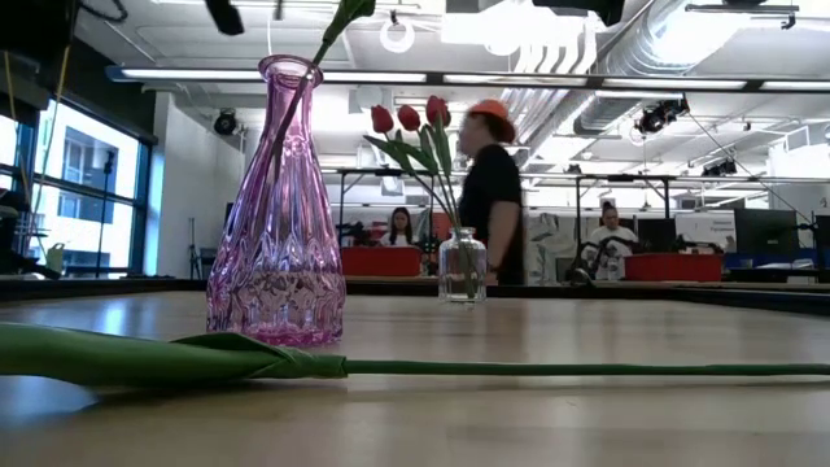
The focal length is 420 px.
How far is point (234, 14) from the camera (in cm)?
37.3
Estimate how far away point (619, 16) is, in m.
0.48
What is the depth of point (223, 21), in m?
0.37
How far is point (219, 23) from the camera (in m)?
0.38
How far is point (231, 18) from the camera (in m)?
0.37
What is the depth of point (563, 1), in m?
0.47
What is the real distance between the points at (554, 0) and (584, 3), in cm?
3.3
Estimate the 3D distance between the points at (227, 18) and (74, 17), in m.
0.12
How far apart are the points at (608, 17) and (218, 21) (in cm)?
41.4
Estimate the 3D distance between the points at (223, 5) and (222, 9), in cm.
0.4
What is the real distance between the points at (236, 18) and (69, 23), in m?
0.13
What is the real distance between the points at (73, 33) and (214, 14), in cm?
11.2
